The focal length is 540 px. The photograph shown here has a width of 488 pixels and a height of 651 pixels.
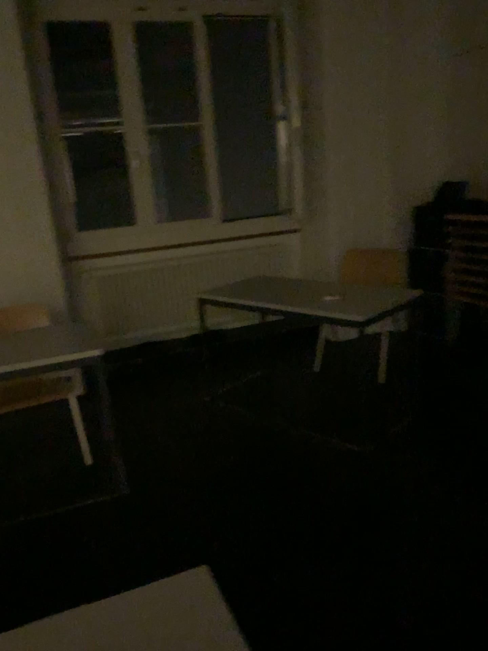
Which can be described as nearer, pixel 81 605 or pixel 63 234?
pixel 81 605

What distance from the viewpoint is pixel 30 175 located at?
3494 mm

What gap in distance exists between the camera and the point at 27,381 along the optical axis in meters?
2.59

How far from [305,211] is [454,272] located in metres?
1.33

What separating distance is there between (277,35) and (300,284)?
1917 mm

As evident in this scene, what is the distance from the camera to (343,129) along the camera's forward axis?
13.9 ft

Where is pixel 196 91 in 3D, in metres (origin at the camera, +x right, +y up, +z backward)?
(-0.37, 1.75, -4.21)

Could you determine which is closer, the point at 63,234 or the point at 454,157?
the point at 63,234

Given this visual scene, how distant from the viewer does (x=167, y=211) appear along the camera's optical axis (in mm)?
4379

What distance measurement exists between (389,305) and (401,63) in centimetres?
240

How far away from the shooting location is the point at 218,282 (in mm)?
4461

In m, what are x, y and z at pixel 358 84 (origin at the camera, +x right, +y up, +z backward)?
(0.89, 1.80, -4.18)

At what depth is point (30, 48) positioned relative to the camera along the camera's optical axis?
12.1ft

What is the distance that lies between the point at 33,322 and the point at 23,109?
143 centimetres

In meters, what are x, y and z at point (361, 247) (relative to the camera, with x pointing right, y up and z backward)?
(0.98, 0.59, -4.51)

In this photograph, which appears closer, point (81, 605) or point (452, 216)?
point (81, 605)

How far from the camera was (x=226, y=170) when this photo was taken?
445cm

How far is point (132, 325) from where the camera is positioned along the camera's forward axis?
4316 mm

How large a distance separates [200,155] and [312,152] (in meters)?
0.89

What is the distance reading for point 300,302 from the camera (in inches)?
117

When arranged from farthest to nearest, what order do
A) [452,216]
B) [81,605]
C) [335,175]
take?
[335,175] > [452,216] > [81,605]

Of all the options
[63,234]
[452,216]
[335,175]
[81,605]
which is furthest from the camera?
[335,175]

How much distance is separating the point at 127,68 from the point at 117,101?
25 centimetres
